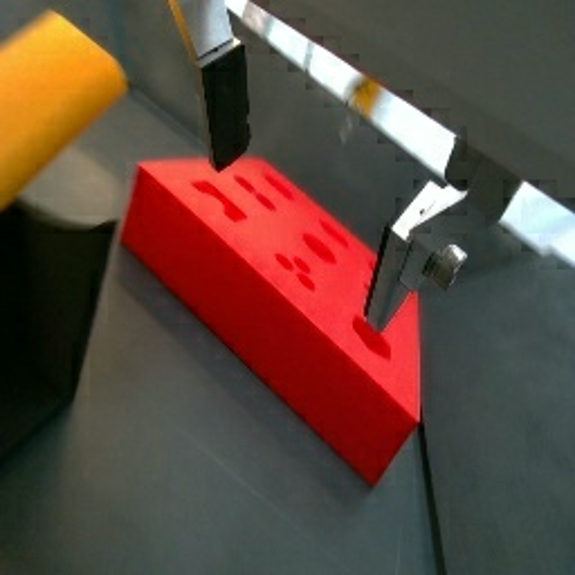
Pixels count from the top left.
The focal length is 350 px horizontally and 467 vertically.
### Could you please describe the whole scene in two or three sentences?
A red block with several differently shaped holes in its top rests on a dark grey surface beside a dark grey wall or panel. Two gripper fingers or tool tips reach in from above, one of them over a hole near the block's closer end. A blurry yellow-orange object and a black part are at the left edge, and a pale strip runs diagonally across the upper right.

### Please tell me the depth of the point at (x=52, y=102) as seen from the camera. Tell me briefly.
The point at (x=52, y=102) sits about 14.3 cm away.

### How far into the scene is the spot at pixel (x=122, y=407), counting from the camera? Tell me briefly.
That's 17.6 cm.

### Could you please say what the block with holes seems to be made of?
It seems to be made of plastic, though the photo alone can't confirm it.

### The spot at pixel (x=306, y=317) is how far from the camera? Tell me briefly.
I'd estimate 22.5 cm.

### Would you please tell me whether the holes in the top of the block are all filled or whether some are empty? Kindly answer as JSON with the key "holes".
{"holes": "some are empty"}

